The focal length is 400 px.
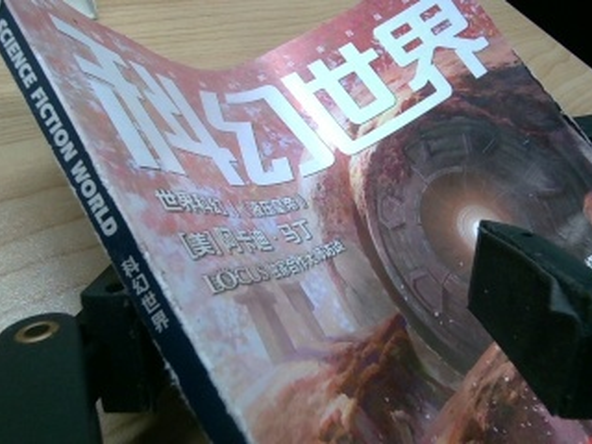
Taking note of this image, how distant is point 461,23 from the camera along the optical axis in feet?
0.532

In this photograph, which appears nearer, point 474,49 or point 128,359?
point 128,359

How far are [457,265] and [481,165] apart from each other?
51mm

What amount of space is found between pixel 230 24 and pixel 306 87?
6.8 cm

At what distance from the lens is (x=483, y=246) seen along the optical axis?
88mm

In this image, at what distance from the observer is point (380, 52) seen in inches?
6.04

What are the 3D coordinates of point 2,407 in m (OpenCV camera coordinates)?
(-0.035, 0.022, 0.047)

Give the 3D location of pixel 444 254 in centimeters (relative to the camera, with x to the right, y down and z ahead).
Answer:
(4.4, 1.0, 11.8)

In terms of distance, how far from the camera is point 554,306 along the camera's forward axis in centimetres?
6.7

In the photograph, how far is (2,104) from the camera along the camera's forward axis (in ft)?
0.380

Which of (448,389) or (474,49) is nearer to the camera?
(448,389)

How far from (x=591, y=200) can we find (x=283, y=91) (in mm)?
124

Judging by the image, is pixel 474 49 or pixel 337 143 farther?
pixel 474 49

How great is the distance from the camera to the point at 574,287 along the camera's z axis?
0.065m

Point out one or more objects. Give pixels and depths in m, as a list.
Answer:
- magazine [274,185]: 0.103 m

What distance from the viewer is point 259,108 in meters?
0.124

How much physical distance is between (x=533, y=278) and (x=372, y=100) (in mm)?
91

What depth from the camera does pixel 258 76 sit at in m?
0.137
